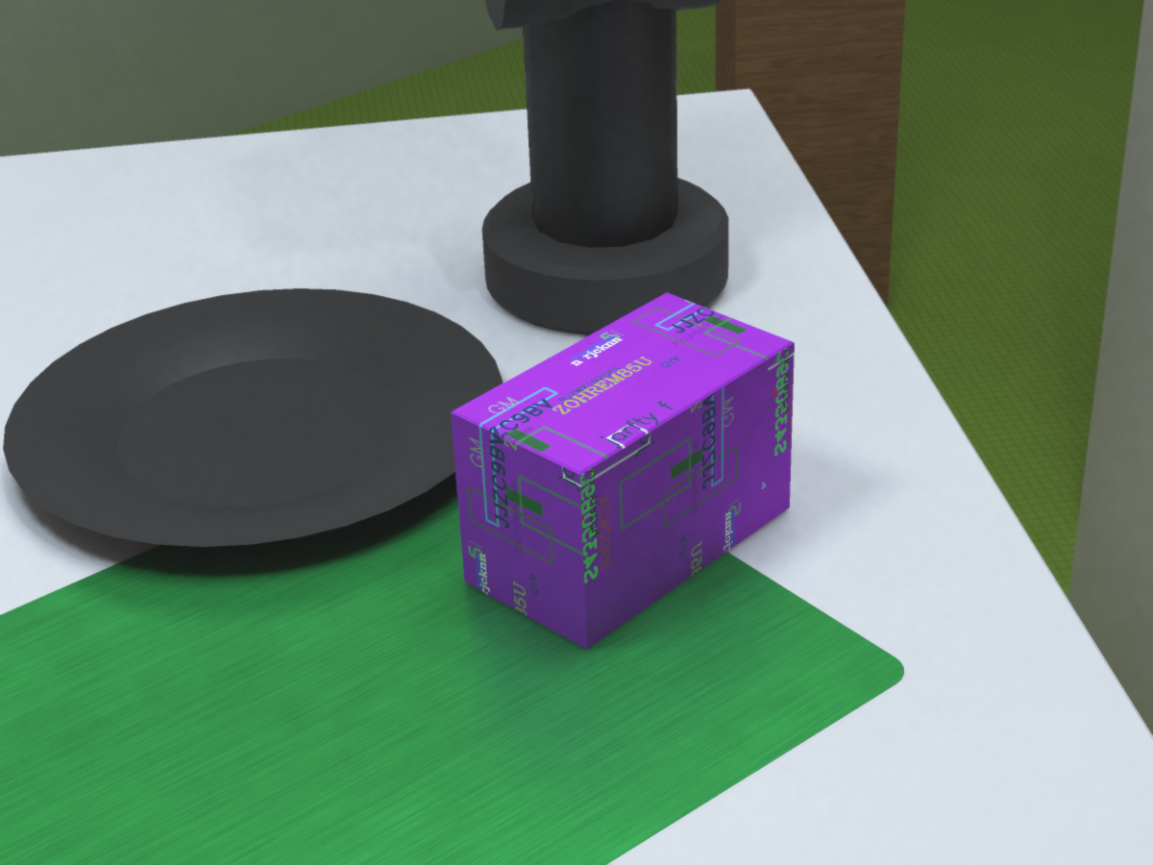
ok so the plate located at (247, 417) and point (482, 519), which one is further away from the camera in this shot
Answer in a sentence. As for the plate located at (247, 417) and point (482, 519), the farther away is the plate located at (247, 417).
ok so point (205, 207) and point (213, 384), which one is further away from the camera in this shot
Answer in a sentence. As for point (205, 207) and point (213, 384), the farther away is point (205, 207).
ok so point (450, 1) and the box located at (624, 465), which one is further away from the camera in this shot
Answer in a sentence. As for point (450, 1) and the box located at (624, 465), the farther away is point (450, 1).
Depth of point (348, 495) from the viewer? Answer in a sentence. In this image, the depth of point (348, 495) is roughly 76.2 centimeters.
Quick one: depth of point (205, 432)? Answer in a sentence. The depth of point (205, 432) is 81.9 centimeters.
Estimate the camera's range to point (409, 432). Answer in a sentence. In camera coordinates, point (409, 432) has a depth of 80.8 centimeters.
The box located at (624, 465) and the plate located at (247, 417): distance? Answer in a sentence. Between the box located at (624, 465) and the plate located at (247, 417), the distance is 22.8 centimeters.
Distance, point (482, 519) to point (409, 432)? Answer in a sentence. Point (482, 519) and point (409, 432) are 11.8 centimeters apart.
